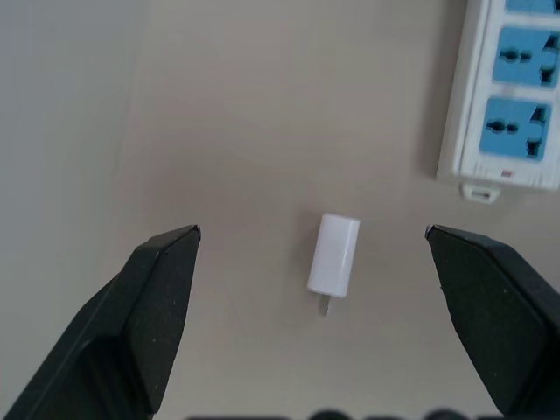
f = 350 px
Distance (the point at (125, 133), the white charger at (334, 254)):
18.1 cm
the point at (146, 277)-the white charger at (334, 254) closer to camera:
the point at (146, 277)
real distance the point at (146, 277) to the point at (318, 273):
14.1 cm
the point at (518, 397) distance from lens:
6.6 cm
the point at (340, 179) observed depth:
22.6 cm
range to the point at (516, 297):
6.5 cm
the point at (318, 273) z distance from camera:
19.9 cm
